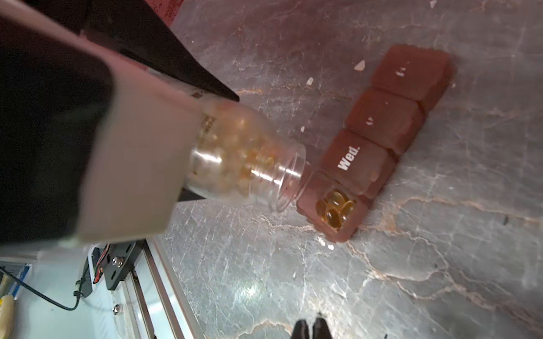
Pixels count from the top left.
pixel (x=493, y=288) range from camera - 11.1 cm
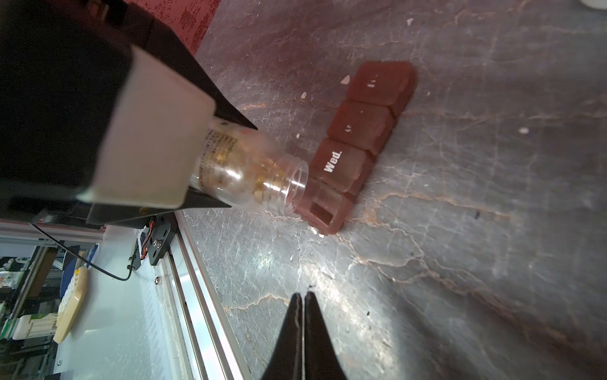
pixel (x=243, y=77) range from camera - 32.2 cm
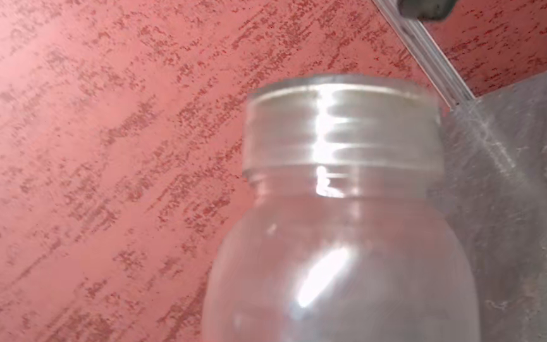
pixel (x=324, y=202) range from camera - 6.9 cm
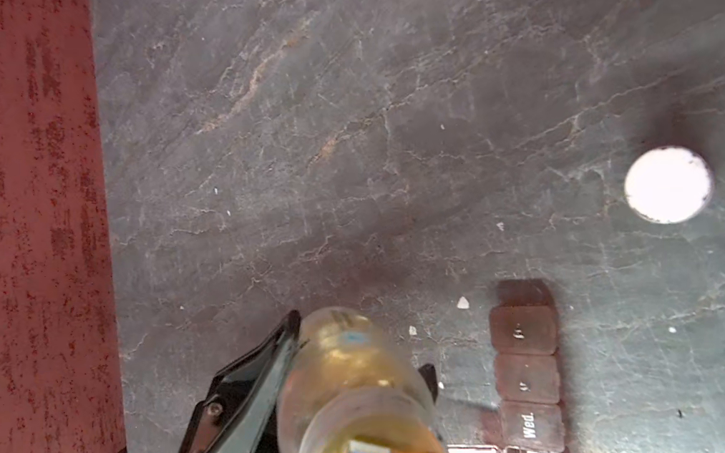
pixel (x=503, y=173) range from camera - 33.6 cm
